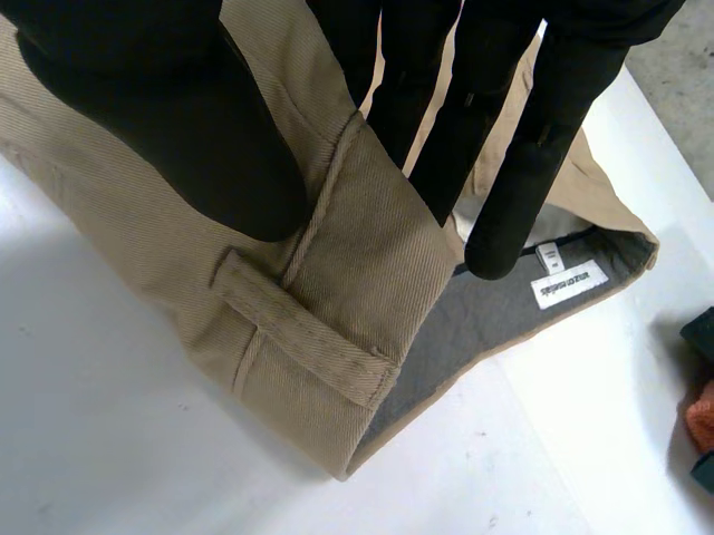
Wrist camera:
Work out how far the white label at pixel (569, 284) is from the camera's viewpoint. (Unit: centimetres) No need to be exact. Tell me briefly.
28 centimetres.
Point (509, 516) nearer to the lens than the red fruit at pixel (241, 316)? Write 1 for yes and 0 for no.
I can't answer that: there isn't a red fruit in the photo.
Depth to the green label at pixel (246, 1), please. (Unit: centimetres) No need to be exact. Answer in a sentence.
This photo doesn't show any green label.
